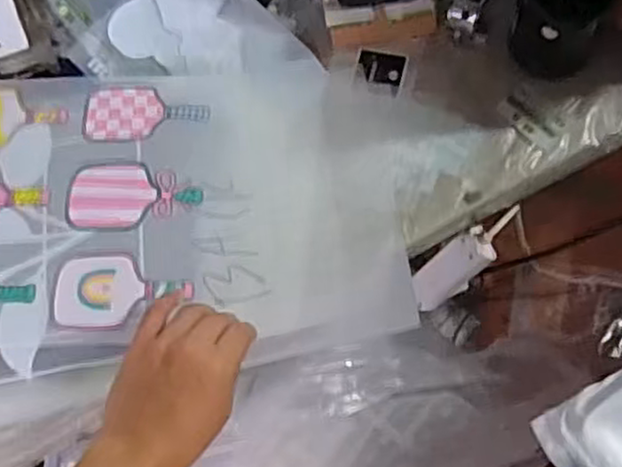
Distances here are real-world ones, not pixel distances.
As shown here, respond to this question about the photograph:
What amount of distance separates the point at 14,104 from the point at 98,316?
0.776 feet

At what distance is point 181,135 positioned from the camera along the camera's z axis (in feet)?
2.209

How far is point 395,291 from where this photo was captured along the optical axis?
628 mm

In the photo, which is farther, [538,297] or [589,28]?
[538,297]

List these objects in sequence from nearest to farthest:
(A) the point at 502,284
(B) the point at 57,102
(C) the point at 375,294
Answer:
1. (C) the point at 375,294
2. (B) the point at 57,102
3. (A) the point at 502,284

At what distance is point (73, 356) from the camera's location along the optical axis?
0.626 m

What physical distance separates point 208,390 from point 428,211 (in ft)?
0.856

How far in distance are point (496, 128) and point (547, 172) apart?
6.5 centimetres

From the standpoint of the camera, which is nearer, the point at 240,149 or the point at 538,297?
the point at 240,149

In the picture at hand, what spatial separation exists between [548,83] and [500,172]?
0.104 meters

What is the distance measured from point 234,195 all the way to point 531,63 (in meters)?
0.311

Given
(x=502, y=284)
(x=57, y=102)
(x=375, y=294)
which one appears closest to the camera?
(x=375, y=294)

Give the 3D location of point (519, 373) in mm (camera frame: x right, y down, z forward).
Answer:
(265, 177, 892)

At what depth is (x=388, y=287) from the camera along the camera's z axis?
0.629 metres

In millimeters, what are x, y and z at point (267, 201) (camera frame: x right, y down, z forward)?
(-39, -30, 657)

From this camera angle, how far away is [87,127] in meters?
0.683

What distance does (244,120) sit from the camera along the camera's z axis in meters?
0.682

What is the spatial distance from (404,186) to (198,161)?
193mm

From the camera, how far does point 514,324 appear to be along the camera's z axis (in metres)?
1.365

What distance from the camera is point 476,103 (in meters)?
0.673

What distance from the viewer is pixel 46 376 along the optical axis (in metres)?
0.624

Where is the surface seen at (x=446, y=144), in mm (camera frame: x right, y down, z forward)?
(129, -85, 658)

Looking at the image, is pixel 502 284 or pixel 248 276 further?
pixel 502 284
